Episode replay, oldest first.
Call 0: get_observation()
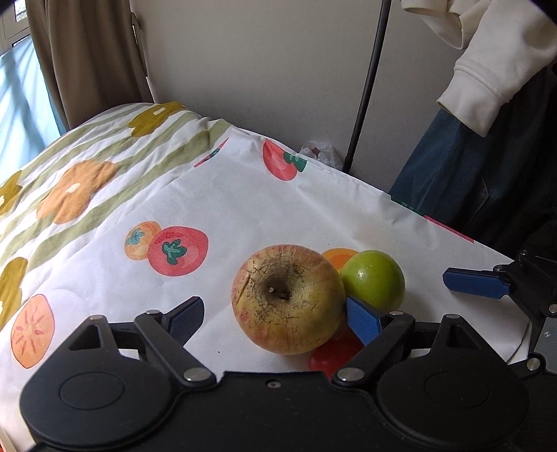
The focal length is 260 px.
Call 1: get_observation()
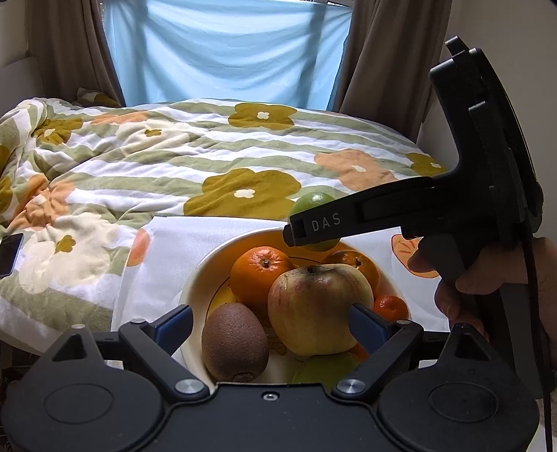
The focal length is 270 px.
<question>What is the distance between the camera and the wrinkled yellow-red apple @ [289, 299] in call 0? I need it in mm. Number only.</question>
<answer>150</answer>
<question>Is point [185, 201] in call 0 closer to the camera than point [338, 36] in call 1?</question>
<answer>yes</answer>
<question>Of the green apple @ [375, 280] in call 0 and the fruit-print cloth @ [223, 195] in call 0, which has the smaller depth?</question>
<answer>green apple</answer>
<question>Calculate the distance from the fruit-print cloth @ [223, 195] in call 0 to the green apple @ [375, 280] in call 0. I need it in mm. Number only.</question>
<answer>186</answer>
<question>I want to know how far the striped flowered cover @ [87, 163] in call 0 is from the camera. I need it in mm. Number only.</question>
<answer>646</answer>
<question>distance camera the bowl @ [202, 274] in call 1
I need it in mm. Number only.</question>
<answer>225</answer>
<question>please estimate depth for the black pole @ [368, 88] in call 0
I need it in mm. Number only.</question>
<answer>411</answer>
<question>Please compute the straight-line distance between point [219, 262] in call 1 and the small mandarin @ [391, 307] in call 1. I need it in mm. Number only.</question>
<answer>155</answer>
